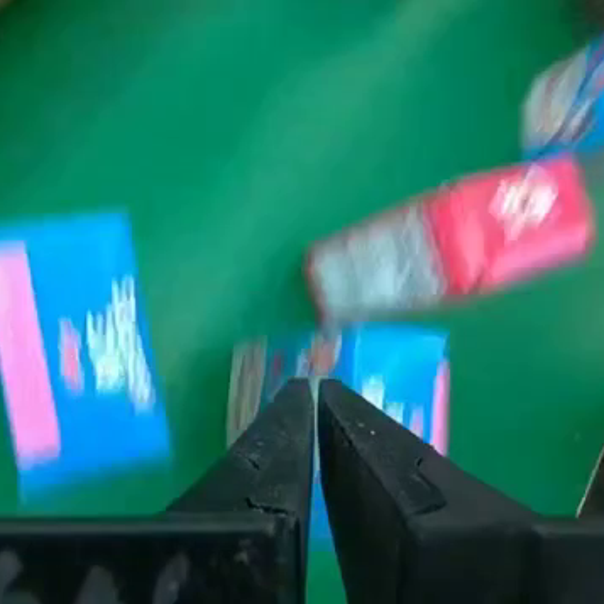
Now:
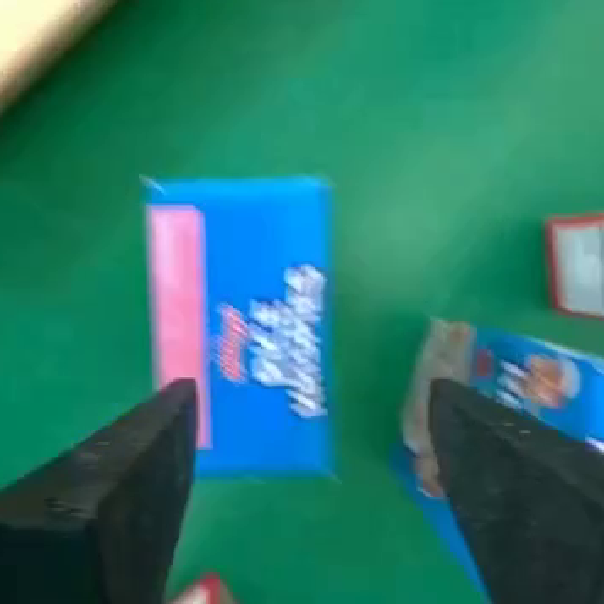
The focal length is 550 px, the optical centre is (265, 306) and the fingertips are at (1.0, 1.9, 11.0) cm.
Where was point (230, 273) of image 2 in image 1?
[60, 293]
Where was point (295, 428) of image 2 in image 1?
[133, 417]
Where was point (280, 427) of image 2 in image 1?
[120, 418]
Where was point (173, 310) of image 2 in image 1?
[12, 332]
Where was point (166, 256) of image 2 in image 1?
[0, 289]
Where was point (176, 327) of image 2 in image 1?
[17, 346]
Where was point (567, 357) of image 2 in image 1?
[336, 333]
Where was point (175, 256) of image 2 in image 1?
[8, 288]
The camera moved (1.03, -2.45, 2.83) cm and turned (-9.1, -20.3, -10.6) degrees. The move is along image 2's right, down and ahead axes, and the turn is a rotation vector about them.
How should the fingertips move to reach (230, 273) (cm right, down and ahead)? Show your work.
Match in image 1: (60, 293)
Lens distortion: small
Corrected for the turn = (60, 293) rotated by (9.1, 20.3, 10.6) degrees = (275, 189)
Parallax in y = 189 − 273 = -84 px
Pixels from centre = 189 − 306 = -117 px
Depth = (focal length × move down − pixels from centre × move ahead) ÷ parallax = (550 × (-2.45) − (-117) × 2.83) ÷ (-84) = (-1347.5 − (-331.11)) ÷ (-84) = -1016.39 ÷ (-84) = 12.1 cm
Right of the camera = (x − centre x) × depth ÷ focal length = (230 − 265) × 12.1 ÷ 550 = -0.8 cm
Down from the camera = (y − centre y) × depth ÷ focal length = (273 − 306) × 12.1 ÷ 550 = -0.7 cm
Offset = (right, down, depth) − fingertips = (-0.8, -0.7, 12.1) − (1.0, 1.9, 11.0) = (-1.8, -2.6, 1.1) cm
Between the fingers? no
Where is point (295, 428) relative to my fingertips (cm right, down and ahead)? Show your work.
Match in image 1: (133, 417)
Lens distortion: small
Corrected for the turn = (133, 417) rotated by (9.1, 20.3, 10.6) degrees = (321, 319)
Parallax in y = 319 − 428 = -109 px
Pixels from centre = 319 − 306 = 13 px
Depth = (focal length × move down − pixels from centre × move ahead) ÷ parallax = (550 × (-2.45) − 13 × 2.83) ÷ (-109) = (-1347.5 − 36.79) ÷ (-109) = -1384.29 ÷ (-109) = 12.7 cm
Right of the camera = (x − centre x) × depth ÷ focal length = (295 − 265) × 12.7 ÷ 550 = 0.7 cm
Down from the camera = (y − centre y) × depth ÷ focal length = (428 − 306) × 12.7 ÷ 550 = 2.8 cm
Offset = (right, down, depth) − fingertips = (0.7, 2.8, 12.7) − (1.0, 1.9, 11.0) = (-0.3, 0.9, 1.7) cm
Between the fingers? maybe
